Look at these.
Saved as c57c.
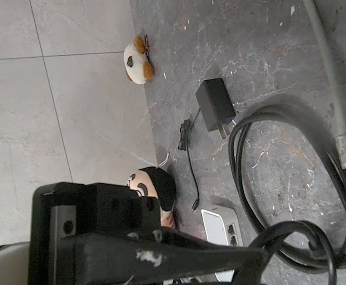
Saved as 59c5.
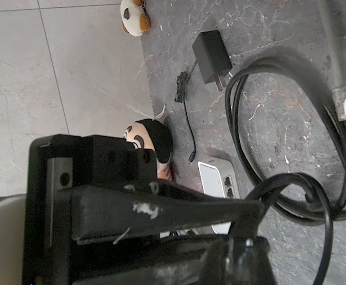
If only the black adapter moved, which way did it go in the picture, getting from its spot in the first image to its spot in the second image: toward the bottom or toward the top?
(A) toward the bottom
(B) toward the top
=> B
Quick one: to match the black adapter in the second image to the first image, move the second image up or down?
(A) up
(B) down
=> B
